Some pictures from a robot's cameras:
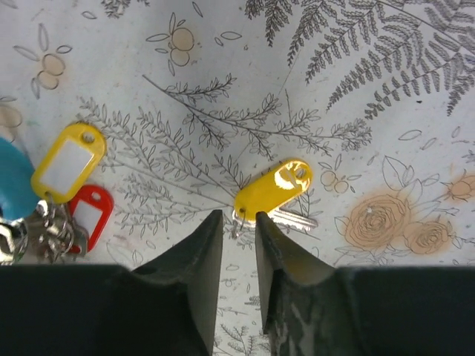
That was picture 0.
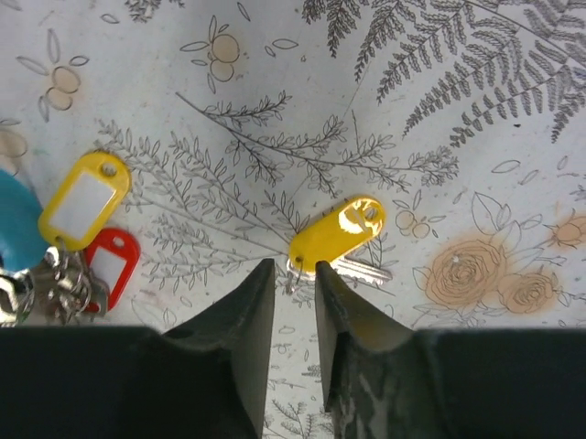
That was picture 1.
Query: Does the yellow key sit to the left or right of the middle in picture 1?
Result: left
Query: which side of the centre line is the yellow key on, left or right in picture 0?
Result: left
